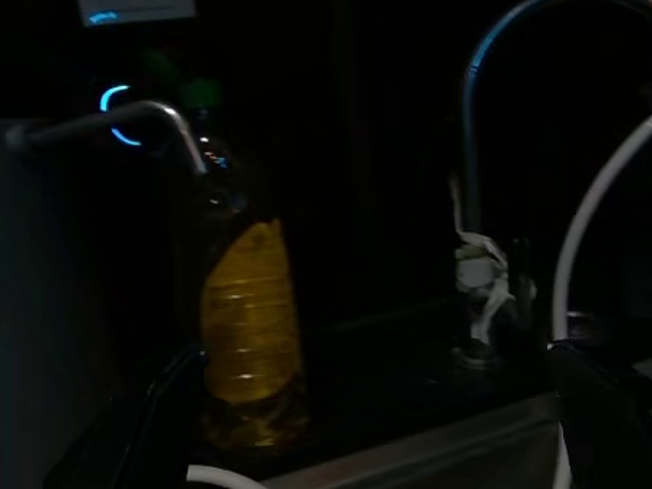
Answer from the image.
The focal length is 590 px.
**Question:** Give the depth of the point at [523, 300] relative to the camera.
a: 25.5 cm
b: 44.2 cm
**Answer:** b: 44.2 cm

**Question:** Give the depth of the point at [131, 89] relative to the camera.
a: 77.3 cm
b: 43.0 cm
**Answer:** b: 43.0 cm

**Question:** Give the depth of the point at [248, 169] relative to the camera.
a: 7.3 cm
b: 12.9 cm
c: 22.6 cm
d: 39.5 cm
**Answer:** d: 39.5 cm

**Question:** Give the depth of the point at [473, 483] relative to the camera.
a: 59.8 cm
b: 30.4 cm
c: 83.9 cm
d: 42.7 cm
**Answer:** d: 42.7 cm

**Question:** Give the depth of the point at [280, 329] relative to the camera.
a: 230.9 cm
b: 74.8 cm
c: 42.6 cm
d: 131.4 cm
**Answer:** c: 42.6 cm

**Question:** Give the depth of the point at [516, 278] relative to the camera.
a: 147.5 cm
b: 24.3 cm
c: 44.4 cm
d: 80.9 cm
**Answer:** c: 44.4 cm

